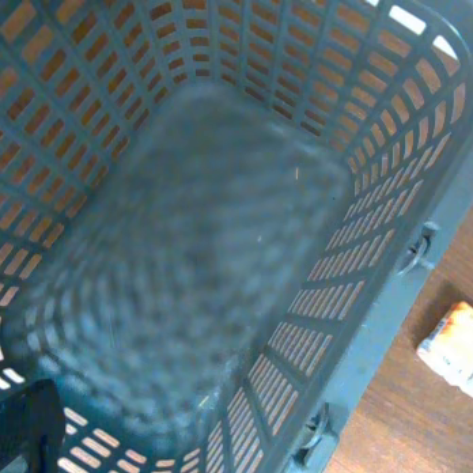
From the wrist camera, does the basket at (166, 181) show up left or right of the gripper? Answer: left
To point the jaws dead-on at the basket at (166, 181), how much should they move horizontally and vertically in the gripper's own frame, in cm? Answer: 12.9 centimeters left, 7.6 centimeters down
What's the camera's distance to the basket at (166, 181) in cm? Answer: 48.0 centimeters
